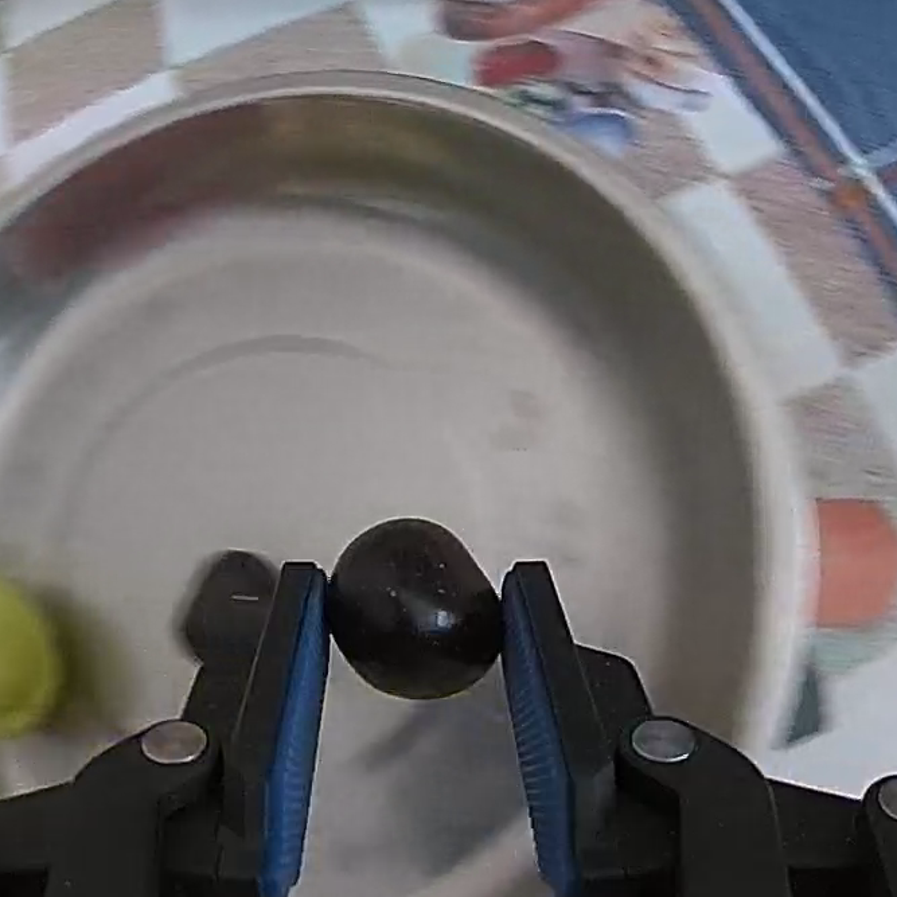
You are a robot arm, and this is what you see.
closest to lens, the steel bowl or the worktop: The steel bowl
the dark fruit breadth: 0.02 m
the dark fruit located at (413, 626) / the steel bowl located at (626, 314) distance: 0.09 m
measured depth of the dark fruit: 0.11 m
